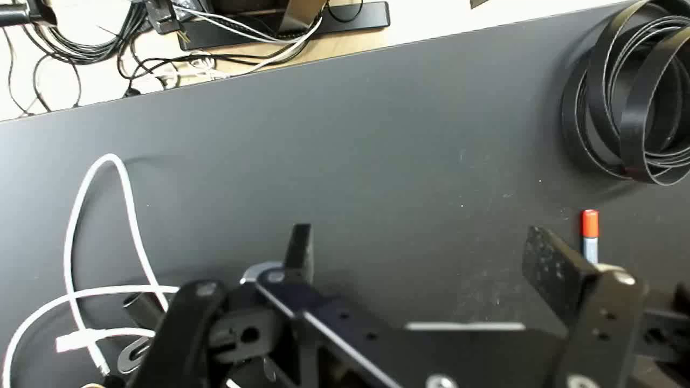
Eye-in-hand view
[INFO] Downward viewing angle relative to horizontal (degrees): 73 degrees
